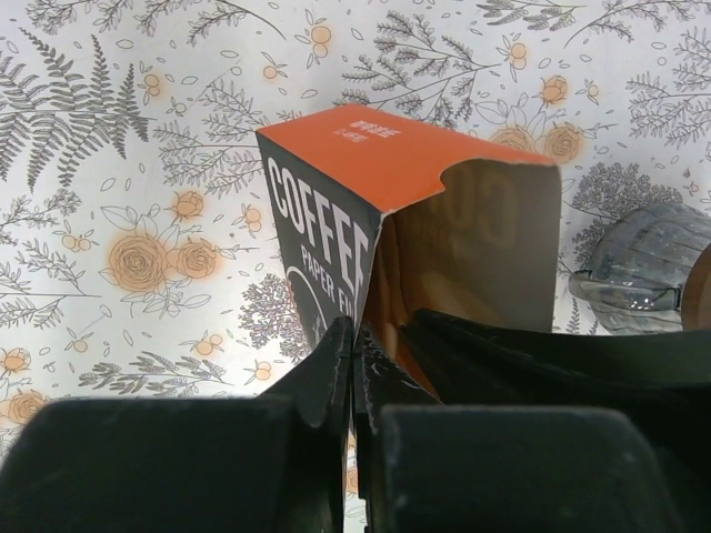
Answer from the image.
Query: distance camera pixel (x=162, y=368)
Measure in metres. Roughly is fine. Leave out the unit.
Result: 0.32
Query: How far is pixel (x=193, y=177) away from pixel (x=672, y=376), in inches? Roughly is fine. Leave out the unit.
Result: 11
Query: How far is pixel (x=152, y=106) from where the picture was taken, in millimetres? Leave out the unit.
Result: 289
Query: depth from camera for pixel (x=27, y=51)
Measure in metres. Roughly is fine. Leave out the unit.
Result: 0.28
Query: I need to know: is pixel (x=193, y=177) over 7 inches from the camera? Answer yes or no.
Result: yes
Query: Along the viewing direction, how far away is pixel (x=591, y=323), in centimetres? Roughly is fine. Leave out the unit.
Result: 35
